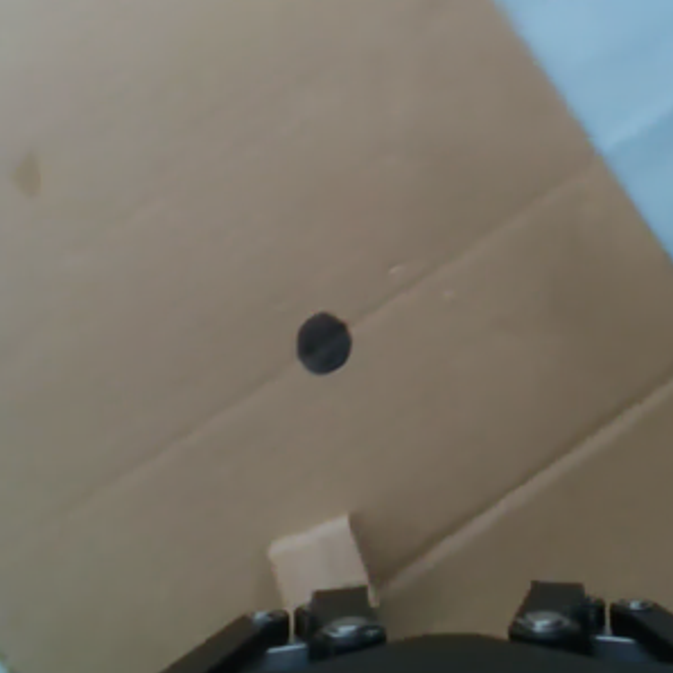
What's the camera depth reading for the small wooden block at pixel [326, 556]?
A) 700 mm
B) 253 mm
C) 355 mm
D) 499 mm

C

